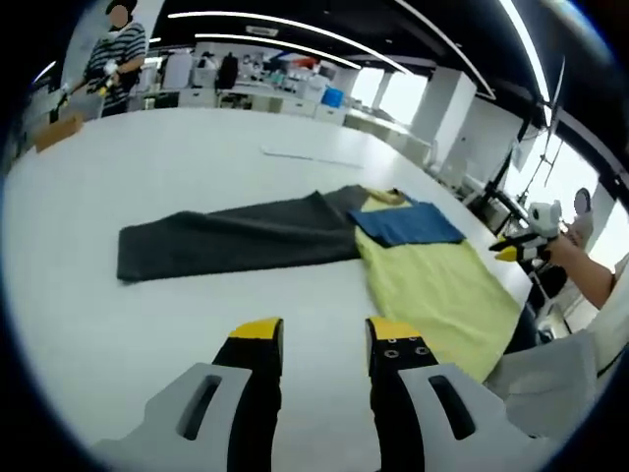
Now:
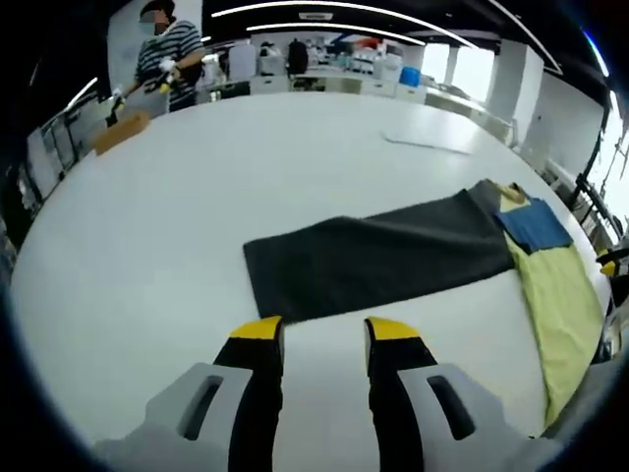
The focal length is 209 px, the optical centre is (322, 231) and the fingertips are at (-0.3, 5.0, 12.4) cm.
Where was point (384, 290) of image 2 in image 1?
[205, 268]
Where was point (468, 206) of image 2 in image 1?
[317, 205]
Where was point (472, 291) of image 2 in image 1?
[297, 274]
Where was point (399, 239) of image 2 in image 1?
[231, 229]
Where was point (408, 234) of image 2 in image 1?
[241, 226]
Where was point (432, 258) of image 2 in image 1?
[259, 244]
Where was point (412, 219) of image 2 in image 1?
[252, 215]
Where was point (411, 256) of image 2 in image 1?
[239, 242]
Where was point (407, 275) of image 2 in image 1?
[229, 257]
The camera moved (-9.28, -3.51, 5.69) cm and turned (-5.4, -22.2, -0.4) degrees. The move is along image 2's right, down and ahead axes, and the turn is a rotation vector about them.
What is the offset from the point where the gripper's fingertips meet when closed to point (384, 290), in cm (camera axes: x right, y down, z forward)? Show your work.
In image 1: (205, 268)
Lens distortion: too large to triangulate
Depth by eye ~ 16.9 cm
Right of the camera ~ 5.3 cm
Down from the camera ~ 5.1 cm
From the fingertips = (right, down, depth) - fingertips = (5.3, 5.1, 16.9) - (-0.3, 5.0, 12.4) = (5.6, 0.1, 4.5) cm
Between the fingers? no
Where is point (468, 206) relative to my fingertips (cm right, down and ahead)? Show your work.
In image 1: (317, 205)
Lens distortion: too large to triangulate
Depth by eye ~ 25.1 cm
Right of the camera ~ 21.4 cm
Down from the camera ~ -3.7 cm
From the fingertips = (right, down, depth) - fingertips = (21.4, -3.7, 25.1) - (-0.3, 5.0, 12.4) = (21.7, -8.7, 12.7) cm
Between the fingers? no
